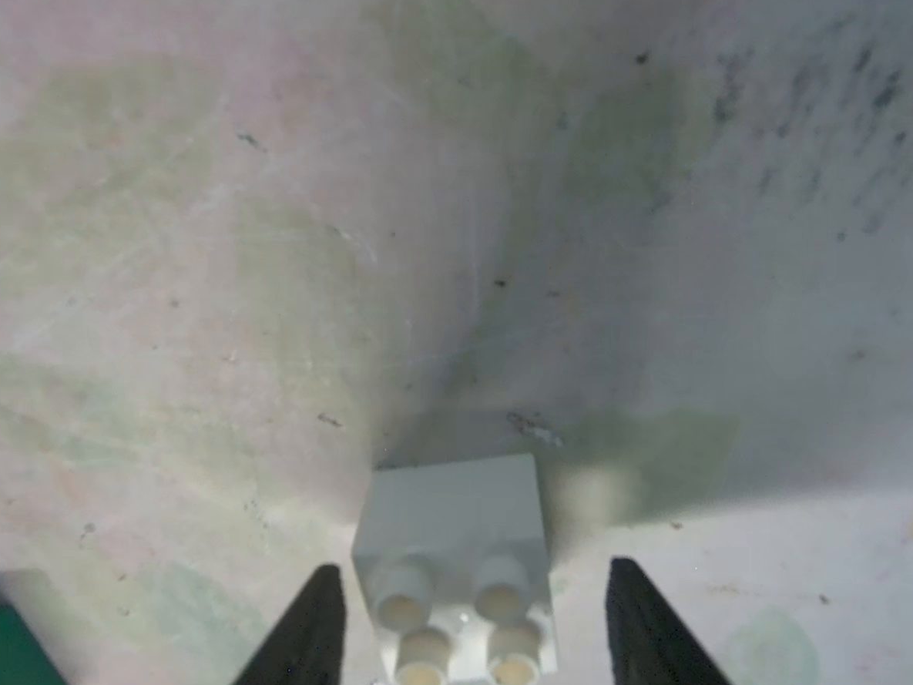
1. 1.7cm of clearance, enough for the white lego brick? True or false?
false
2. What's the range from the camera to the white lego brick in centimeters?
8.6
